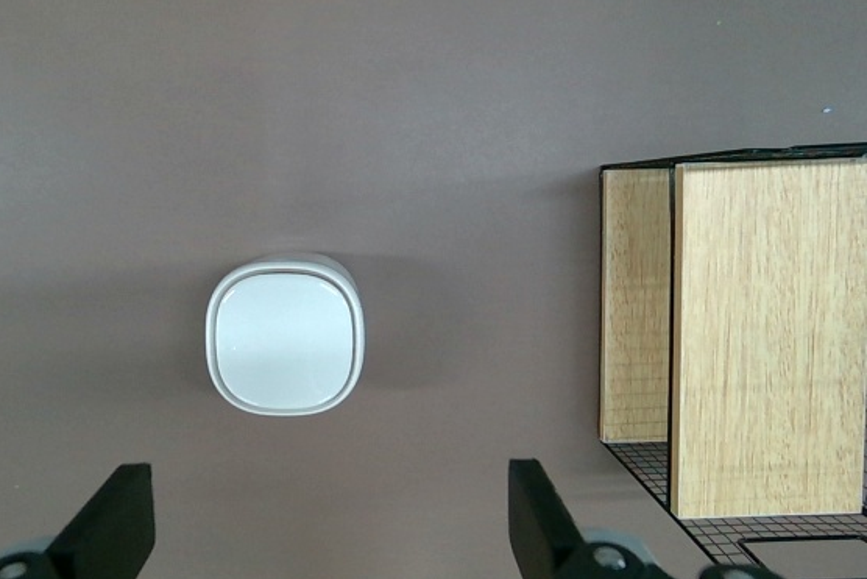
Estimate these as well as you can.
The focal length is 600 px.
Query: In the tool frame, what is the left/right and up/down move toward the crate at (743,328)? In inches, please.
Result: Right: 11.9 inches; down: 2.0 inches
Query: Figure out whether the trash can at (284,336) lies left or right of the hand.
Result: Left
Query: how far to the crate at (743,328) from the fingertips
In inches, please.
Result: Approx. 17.4 inches
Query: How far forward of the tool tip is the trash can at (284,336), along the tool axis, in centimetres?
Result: Approx. 34.0 centimetres
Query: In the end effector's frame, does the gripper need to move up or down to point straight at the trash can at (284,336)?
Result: Down
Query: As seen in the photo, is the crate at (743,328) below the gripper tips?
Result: No
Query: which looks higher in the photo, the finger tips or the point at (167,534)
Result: The finger tips
